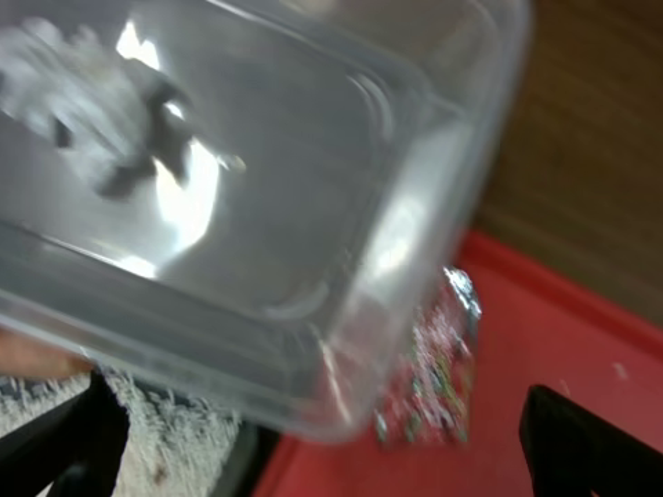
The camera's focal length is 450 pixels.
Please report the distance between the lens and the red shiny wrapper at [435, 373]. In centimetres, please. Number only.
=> 26.5
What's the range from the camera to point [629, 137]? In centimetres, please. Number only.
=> 28.1
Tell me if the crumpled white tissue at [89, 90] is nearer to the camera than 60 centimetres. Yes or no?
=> Yes.
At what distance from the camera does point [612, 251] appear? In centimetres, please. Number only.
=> 28.1
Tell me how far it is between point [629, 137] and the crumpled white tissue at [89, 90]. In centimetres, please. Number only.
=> 32.5
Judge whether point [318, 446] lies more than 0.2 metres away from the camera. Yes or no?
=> Yes.
